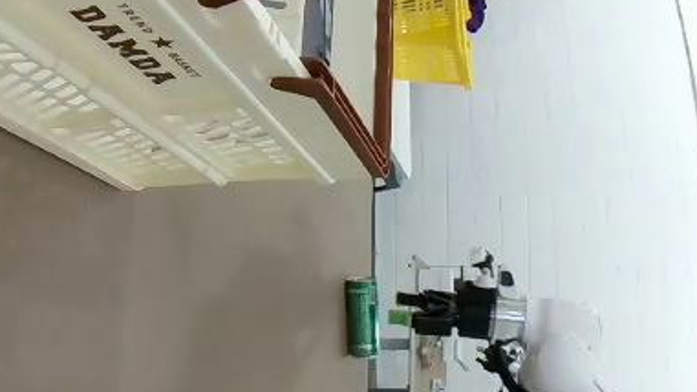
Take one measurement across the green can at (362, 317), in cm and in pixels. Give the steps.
Real span ≈ 13.6 cm
Edges: (361, 278), (364, 357)
Span in the image = √((364 − 361)² + (357 − 278)²) = 79 px
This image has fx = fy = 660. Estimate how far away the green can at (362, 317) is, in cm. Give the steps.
Distance = focal length × real span / span in the image = 660 × 13.6 / 79 = 113.6 cm
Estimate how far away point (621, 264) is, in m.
4.002
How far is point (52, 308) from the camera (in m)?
0.410
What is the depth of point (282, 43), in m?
0.270
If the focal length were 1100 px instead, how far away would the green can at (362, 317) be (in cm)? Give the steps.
Distance = focal length × real span / span in the image = 1100 × 13.6 / 79 = 189.4 cm
